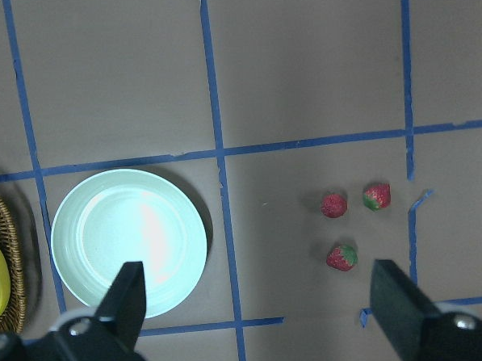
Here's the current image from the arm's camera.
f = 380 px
the bumpy strawberry seen at (342, 258) L/R:
Right
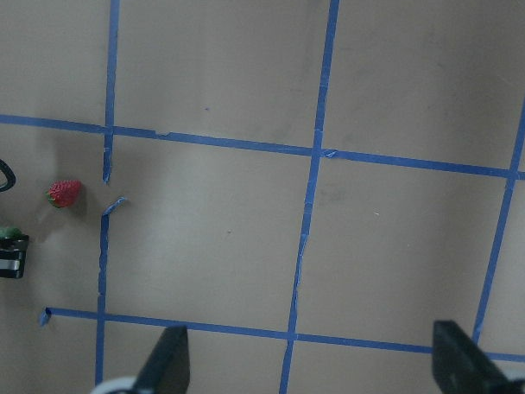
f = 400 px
the bumpy strawberry seen at (62, 194) L/R:
Left
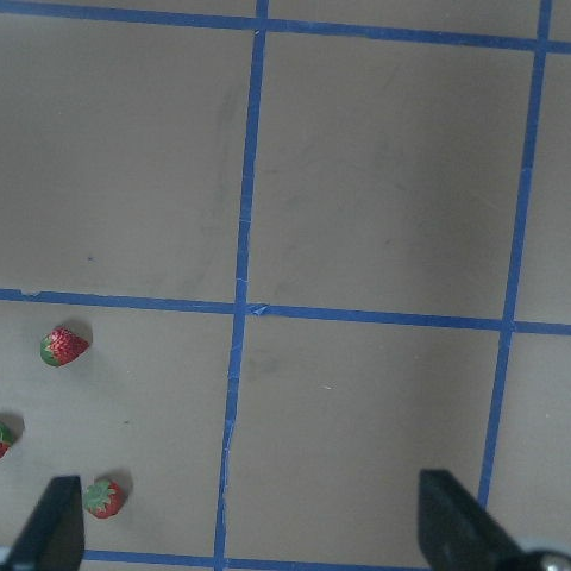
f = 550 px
the bumpy strawberry seen at (62, 345) L/R:
Left
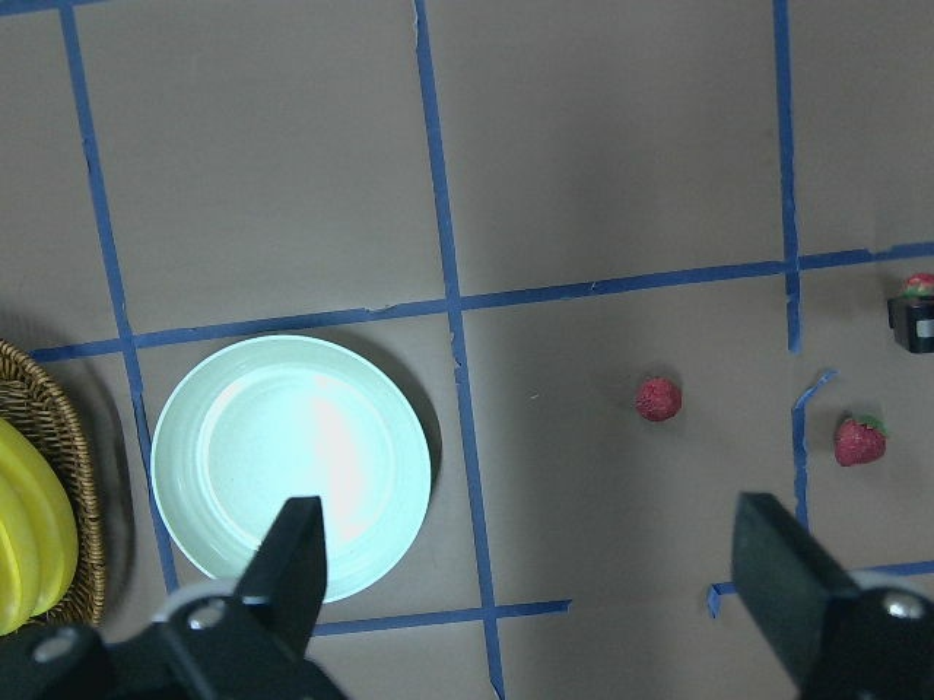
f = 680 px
the bumpy strawberry seen at (861, 436) L/R:
Right
